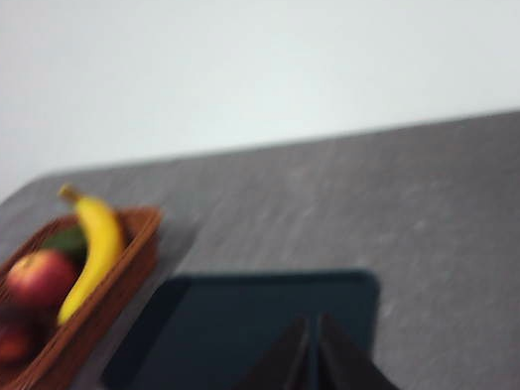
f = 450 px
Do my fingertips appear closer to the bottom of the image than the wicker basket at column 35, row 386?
No
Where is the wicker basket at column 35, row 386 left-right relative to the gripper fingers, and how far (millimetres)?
Left: 248 millimetres
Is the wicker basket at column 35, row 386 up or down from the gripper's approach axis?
Down
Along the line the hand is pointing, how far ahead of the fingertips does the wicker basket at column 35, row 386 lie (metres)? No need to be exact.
0.22 metres
